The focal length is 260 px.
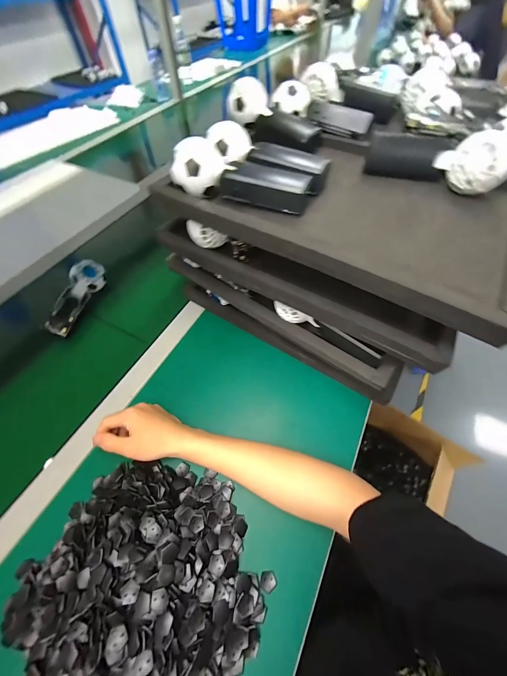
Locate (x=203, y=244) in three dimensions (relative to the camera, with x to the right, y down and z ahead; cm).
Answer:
(-7.2, -13.5, 37.4)

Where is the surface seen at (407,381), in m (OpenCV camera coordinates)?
(0.759, 0.214, 1.270)

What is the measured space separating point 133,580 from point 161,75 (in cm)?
198.2

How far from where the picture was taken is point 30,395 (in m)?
0.676

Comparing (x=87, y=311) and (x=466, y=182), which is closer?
(x=466, y=182)

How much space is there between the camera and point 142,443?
340 millimetres

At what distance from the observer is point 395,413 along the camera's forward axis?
827mm

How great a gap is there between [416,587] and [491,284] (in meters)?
0.283

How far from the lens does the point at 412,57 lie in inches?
44.39

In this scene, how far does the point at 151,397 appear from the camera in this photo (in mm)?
429

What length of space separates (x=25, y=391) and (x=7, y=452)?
143 mm

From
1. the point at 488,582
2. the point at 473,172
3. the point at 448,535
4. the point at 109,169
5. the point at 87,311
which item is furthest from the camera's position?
the point at 109,169

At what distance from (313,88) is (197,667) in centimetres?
82.3

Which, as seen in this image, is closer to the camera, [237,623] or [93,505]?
[237,623]

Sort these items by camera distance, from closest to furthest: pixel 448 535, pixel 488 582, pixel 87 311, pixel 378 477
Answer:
pixel 488 582, pixel 448 535, pixel 87 311, pixel 378 477

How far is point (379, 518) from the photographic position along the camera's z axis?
261 mm

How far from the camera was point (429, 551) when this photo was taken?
0.231m

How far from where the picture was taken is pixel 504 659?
0.602 ft

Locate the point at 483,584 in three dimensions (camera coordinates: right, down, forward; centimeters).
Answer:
(18.2, 19.5, 20.5)

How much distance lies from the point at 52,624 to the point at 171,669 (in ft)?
0.454

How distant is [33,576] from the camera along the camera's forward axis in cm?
29.9

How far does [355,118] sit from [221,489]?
1.914 feet

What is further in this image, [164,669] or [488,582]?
[164,669]
